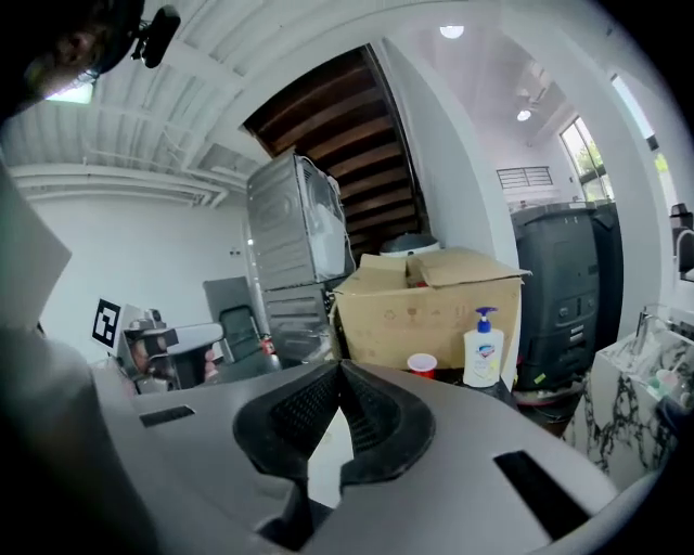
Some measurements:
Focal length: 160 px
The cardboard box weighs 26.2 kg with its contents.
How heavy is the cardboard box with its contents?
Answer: The cardboard box weighs 26.2 kg with its contents.
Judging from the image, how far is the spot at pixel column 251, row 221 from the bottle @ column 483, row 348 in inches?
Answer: roughly 52.0 inches
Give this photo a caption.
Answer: Fisheye view of a cluttered utility room
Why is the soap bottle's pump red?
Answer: It isn't red; the pump is blue.
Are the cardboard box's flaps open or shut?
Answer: The cardboard box's flaps are open.
